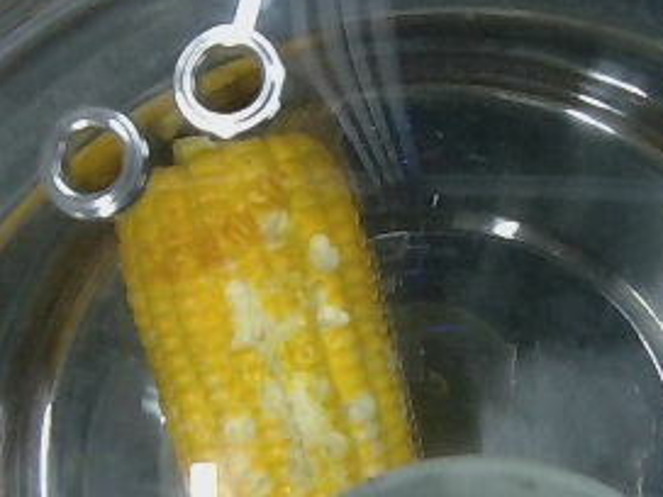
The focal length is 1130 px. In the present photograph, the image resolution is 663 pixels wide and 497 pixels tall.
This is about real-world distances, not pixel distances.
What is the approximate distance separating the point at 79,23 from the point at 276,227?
2.34 inches

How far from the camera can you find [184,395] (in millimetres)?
243

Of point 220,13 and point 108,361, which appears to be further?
point 108,361

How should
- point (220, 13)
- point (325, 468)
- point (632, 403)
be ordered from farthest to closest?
point (632, 403) → point (325, 468) → point (220, 13)

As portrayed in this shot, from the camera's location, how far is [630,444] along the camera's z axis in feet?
0.922

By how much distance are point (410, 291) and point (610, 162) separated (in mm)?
60

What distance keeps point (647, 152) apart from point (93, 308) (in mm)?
124

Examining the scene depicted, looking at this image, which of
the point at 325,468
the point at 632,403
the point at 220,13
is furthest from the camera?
the point at 632,403

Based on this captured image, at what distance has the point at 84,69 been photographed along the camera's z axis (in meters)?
0.195

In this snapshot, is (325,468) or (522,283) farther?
(522,283)

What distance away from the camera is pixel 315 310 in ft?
0.774

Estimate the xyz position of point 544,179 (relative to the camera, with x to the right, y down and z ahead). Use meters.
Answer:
(0.051, -0.016, 0.265)

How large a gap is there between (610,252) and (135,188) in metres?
0.124

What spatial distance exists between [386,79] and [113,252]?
2.51 inches

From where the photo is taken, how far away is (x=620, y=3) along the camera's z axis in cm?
19.4

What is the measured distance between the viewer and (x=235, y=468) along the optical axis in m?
0.243

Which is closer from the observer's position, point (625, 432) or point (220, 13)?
point (220, 13)

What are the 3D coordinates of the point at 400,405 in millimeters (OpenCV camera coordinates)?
(16, 35, 252)

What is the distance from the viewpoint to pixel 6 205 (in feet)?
0.656

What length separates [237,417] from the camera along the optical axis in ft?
0.787

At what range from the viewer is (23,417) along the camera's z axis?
0.230 m

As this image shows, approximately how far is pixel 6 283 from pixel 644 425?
0.524 ft

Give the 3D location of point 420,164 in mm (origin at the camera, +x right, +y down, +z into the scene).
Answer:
(20, -19, 250)
